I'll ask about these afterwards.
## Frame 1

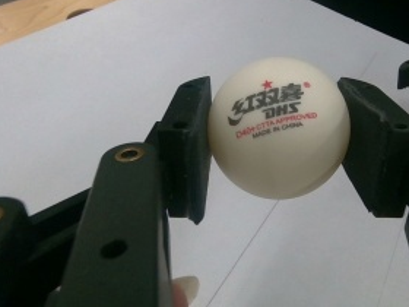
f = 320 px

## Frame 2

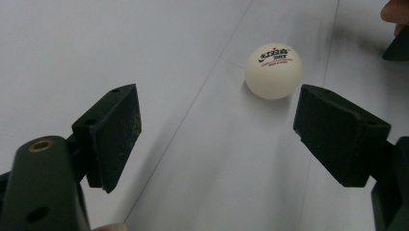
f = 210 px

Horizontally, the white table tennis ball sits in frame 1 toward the right.
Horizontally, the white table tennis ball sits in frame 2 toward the right.
